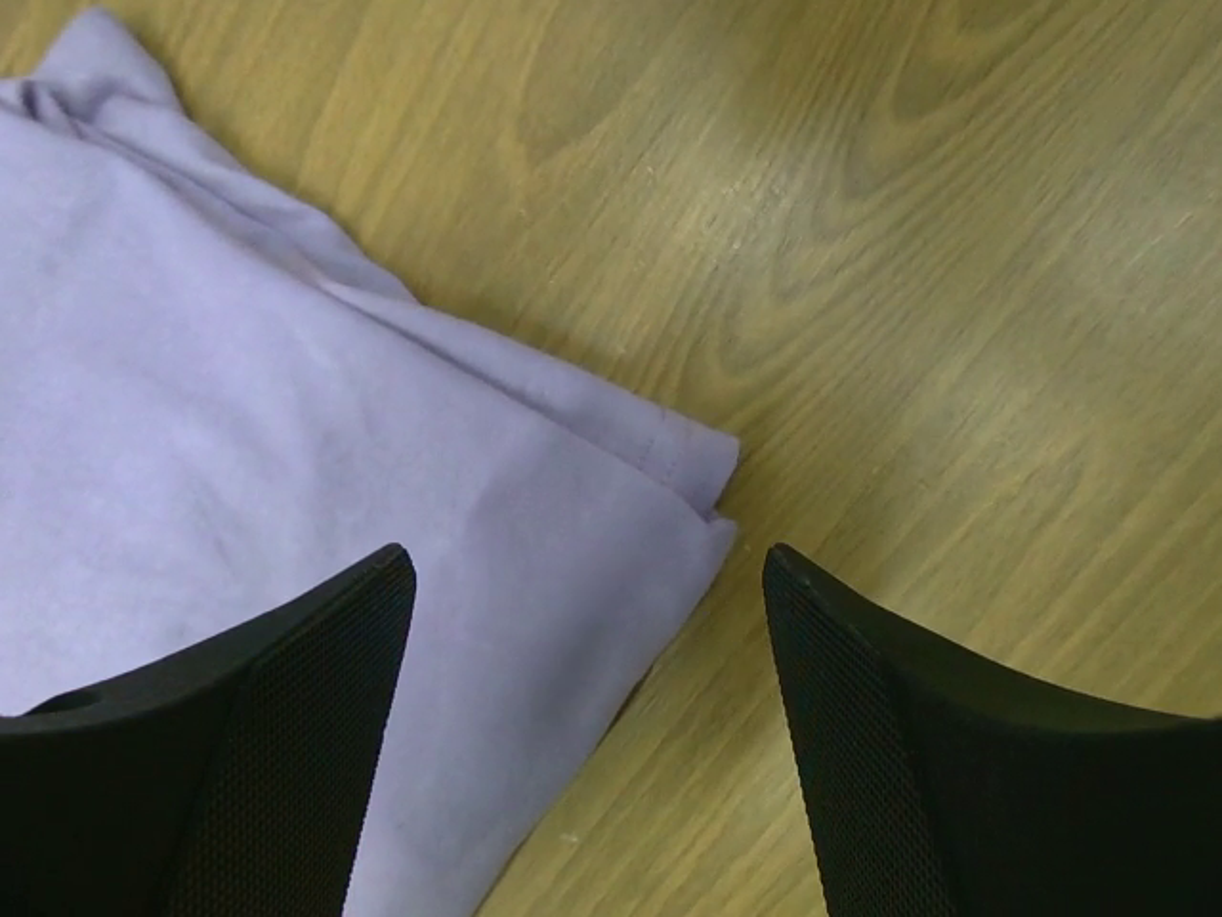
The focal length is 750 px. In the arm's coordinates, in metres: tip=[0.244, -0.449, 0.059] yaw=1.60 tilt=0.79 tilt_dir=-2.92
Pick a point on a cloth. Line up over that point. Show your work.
Cloth: pixel (235, 409)
Spot straight below the gripper: (597, 549)
Offset right in the image ≈ -0.090 m
Offset up in the image ≈ 0.030 m
Image right, in the arm's axes = (cos(yaw), sin(yaw)) = (cos(1.60), sin(1.60)) = (-0.029, 1.000)
Image up, in the arm's axes = (-sin(yaw), cos(yaw)) = (-1.000, -0.029)
Move = offset right × image right + offset up × image up = -0.090 × (-0.029, 1.000) + 0.030 × (-1.000, -0.029) = (-0.027, -0.091) m
Goal = tip + move = (0.244, -0.449) + (-0.027, -0.091) = (0.217, -0.540) m
Distance to move = √((-0.027)² + (-0.091)²) = 0.095 m
Lined up before moving (within 0.02 m)? 0.095 ≥ 0.02, so no
